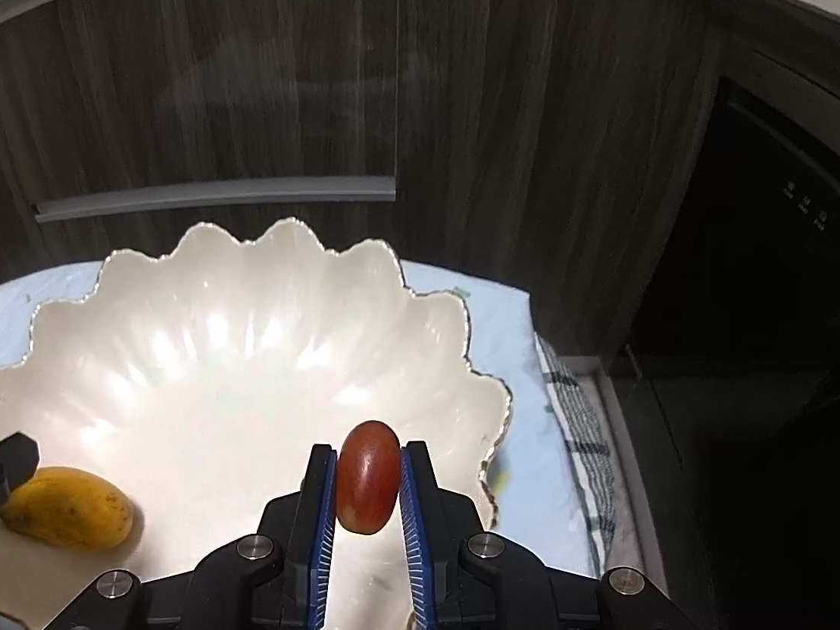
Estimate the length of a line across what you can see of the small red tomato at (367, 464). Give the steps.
Physical size ≈ 2.9 cm
Endpoints: (366, 534), (369, 421)
Apparent size = √((369 - 366)² + (534 - 421)²) = 113 px
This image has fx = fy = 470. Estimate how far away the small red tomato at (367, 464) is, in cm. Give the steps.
Distance = focal length × physical size / apparent size = 470 × 2.9 / 113 = 12.1 cm
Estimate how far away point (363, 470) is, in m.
0.110
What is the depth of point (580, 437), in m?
0.259
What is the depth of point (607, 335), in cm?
75.5
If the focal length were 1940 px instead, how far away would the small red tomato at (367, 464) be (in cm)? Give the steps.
Distance = focal length × physical size / apparent size = 1940 × 2.9 / 113 = 49.8 cm
